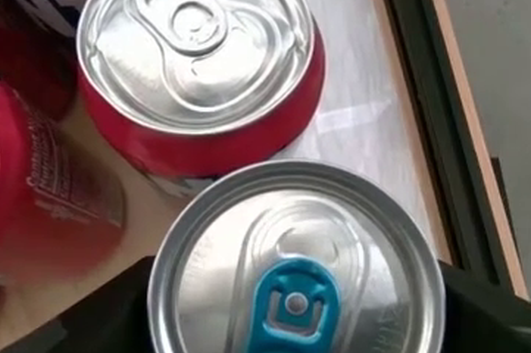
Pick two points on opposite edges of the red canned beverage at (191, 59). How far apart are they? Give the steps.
True size: about 5.8 cm
Edge pixels: (90, 110), (304, 3)
Size in pixels = sqrt((304 - 90)^2 + (110 - 3)^2) = 239 px
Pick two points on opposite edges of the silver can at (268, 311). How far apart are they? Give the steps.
True size: about 5.0 cm
Edge pixels: (150, 311), (443, 311)
Size in pixels = 443 - 150 = 293 px
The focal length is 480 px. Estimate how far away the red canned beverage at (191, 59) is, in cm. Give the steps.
Distance = focal length * true size / size in pixels = 480 * 5.8 / 239 = 11.6 cm
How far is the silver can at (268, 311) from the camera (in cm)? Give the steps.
Distance = focal length * true size / size in pixels = 480 * 5.0 / 293 = 8.2 cm
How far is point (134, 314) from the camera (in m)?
0.080
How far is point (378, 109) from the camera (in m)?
0.292
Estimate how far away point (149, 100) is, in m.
0.111
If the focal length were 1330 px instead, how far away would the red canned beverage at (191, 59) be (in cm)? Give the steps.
Distance = focal length * true size / size in pixels = 1330 * 5.8 / 239 = 32.3 cm
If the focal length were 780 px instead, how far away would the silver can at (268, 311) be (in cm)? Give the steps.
Distance = focal length * true size / size in pixels = 780 * 5.0 / 293 = 13.3 cm
